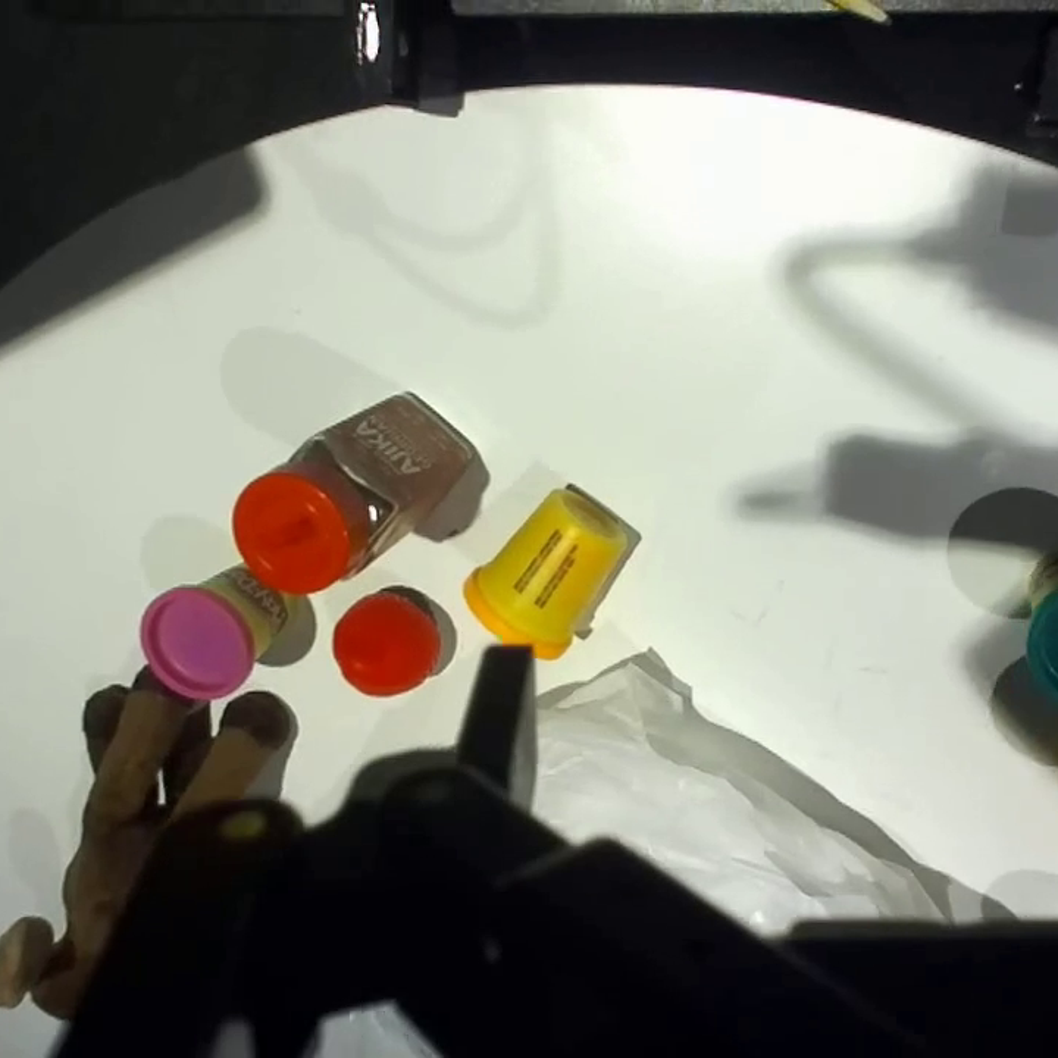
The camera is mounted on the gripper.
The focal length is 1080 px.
**Can you estimate how wide the spice jar at (335, 504) actually is?
[1] 191 mm
[2] 47 mm
[3] 95 mm**
2

**What gripper opening do I need for the red lid at (388, 644)?
[1] 175 mm
[2] 44 mm
[3] 88 mm**
2

